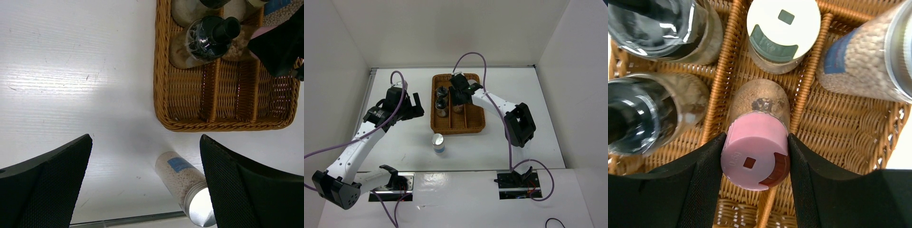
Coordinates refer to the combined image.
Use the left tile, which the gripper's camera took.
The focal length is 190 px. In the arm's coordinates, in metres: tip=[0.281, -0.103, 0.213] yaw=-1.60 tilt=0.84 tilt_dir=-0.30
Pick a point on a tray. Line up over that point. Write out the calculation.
Tray: pixel (223, 104)
Going straight down, the gripper lands at: (117, 115)
Gap right in the image ≈ 0.217 m
Gap up in the image ≈ 0.021 m
Image right, in the arm's axes = (cos(yaw), sin(yaw)) = (cos(-1.60), sin(-1.60)) = (-0.029, -1.000)
Image up, in the arm's axes = (-sin(yaw), cos(yaw)) = (1.000, -0.029)
Move = gap right × image right + gap up × image up = 0.217 × (-0.029, -1.000) + 0.021 × (1.000, -0.029) = (0.015, -0.218) m
Target = tip + move = (0.281, -0.103) + (0.015, -0.218) = (0.296, -0.321) m
Distance to move = √(0.015² + (-0.218)²) = 0.219 m
Already lined up (within 0.02 m)? 0.219 ≥ 0.02, so no
